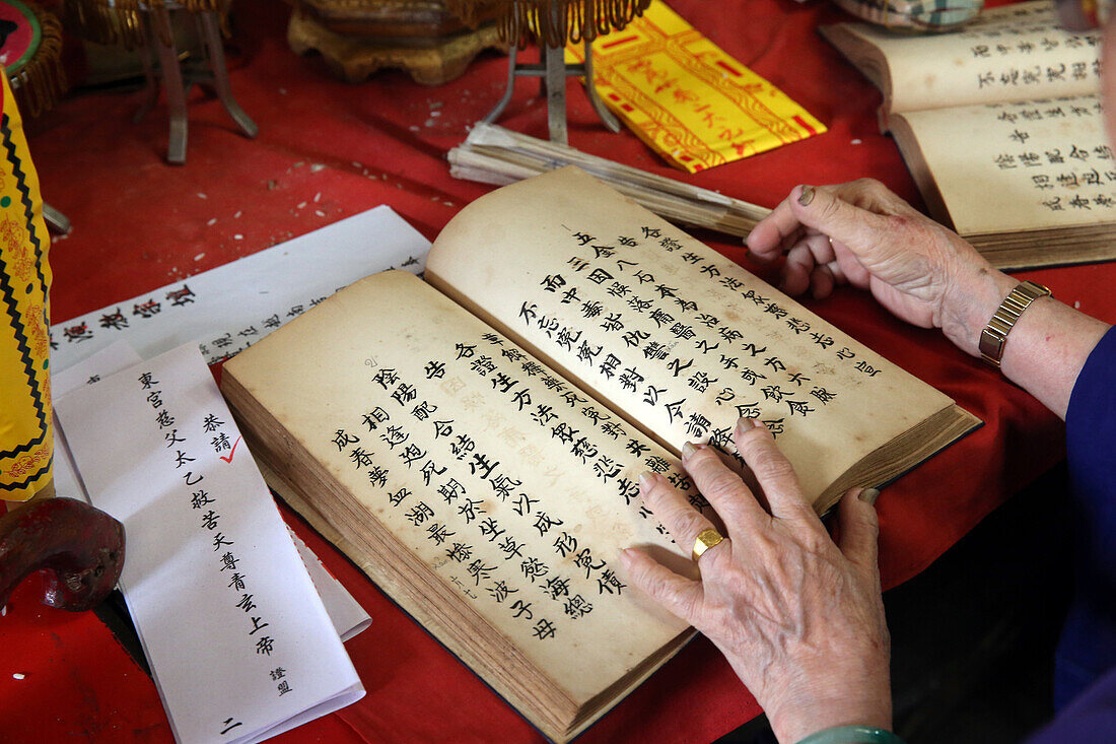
- Tell me if the white paper scrap on table @ (x=205, y=556) would slide into a 4 cm opening without touching the sides.
- No.
- Tell me if the open book @ (x=557, y=424) would slide into a 20 cm opening without touching the sides.
- No.
- Tell me if the metal stand @ (x=555, y=88) would slide into a 20 cm opening without touching the sides.
- Yes.
- Which one is more distant from the lens: the open book @ (x=557, y=424) or the metal stand @ (x=555, y=88)?
- The metal stand.
- How long is the book page @ (x=672, y=324) at its longest point in cm?
- About 25.0 cm.
- checking depth order, the wristwatch or the white paper scrap on table @ (x=205, y=556) nearer the camera?
- The white paper scrap on table.
